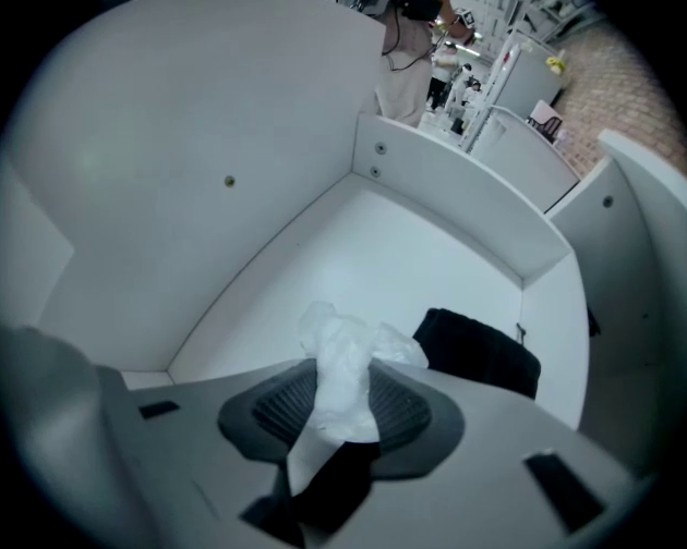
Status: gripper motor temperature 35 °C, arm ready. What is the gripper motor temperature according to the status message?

The gripper motor temperature is 35 °C.

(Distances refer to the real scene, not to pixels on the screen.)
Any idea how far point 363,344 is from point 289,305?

Estimated: 6.8 cm.

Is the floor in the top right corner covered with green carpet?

No, the floor there has a brick-like pattern in a brownish tone.

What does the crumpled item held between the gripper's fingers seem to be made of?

Thin plastic or tissue paper

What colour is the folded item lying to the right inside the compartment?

The folded item is black.

